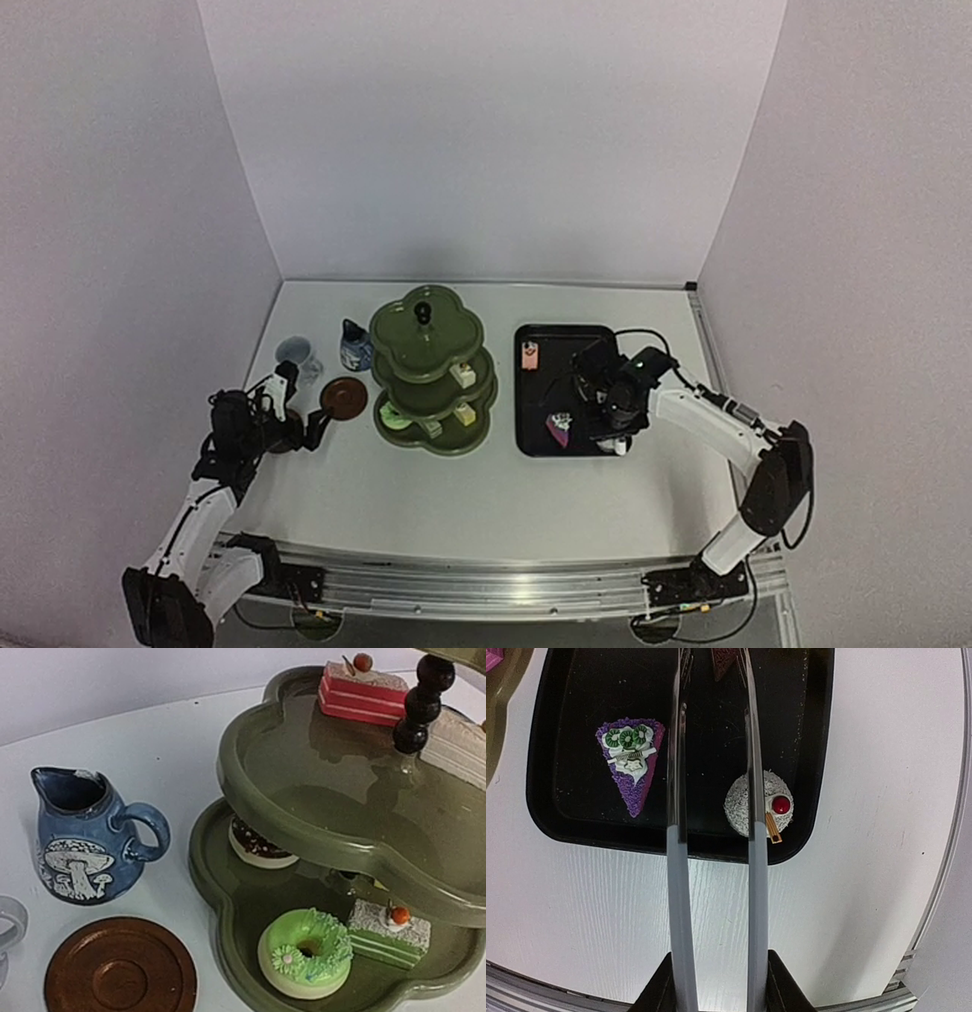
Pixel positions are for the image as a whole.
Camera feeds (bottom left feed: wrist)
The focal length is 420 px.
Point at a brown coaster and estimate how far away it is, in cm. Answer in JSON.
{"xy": [120, 985], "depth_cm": 28.7}
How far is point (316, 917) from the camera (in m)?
0.296
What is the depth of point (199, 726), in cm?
51.7
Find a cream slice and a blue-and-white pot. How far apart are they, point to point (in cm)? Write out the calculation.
Cream slice: at (465, 749), depth ≈ 23.8 cm
Blue-and-white pot: at (83, 839), depth ≈ 29.8 cm
Gap in the image plane ≈ 27.1 cm
Depth gap = 29.8 - 23.8 = 6.0 cm
Total distance = √(gap in the image plane² + depth gap²) = √(27.1² + 6.0²) = 27.8 cm
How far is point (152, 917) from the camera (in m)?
0.332
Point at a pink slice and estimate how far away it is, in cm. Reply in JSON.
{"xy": [360, 691], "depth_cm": 26.8}
